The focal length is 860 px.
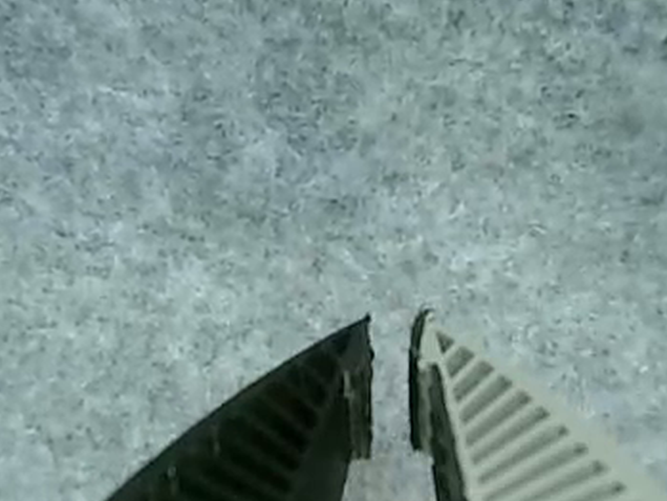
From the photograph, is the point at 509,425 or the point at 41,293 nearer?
the point at 509,425

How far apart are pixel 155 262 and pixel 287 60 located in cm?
4.1

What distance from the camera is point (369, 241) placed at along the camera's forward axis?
0.464 feet

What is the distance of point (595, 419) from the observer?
14.4 cm

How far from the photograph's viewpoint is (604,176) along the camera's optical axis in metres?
0.133

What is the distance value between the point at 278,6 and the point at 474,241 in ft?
0.159

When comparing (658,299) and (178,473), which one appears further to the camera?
(658,299)

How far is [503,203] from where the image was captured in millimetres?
137

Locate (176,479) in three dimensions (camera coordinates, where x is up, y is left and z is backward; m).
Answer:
(-0.025, 0.017, -0.097)

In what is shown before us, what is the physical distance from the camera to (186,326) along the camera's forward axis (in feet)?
0.491

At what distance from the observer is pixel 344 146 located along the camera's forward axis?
138 millimetres

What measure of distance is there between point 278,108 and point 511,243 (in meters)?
0.043

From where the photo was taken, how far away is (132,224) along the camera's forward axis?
0.147 meters

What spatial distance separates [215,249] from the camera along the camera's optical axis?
0.478 ft

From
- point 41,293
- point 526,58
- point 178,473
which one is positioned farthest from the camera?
point 41,293

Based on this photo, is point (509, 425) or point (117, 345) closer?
point (509, 425)

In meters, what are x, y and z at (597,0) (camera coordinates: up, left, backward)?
(0.038, -0.040, -0.127)

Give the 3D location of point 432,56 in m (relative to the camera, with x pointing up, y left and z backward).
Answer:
(0.030, -0.015, -0.133)

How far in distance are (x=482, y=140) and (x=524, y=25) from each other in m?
0.019

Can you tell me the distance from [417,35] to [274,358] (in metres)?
0.059

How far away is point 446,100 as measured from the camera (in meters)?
0.134

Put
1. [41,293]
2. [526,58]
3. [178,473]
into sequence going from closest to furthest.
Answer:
[178,473]
[526,58]
[41,293]

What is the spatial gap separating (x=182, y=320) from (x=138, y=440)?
2.4cm
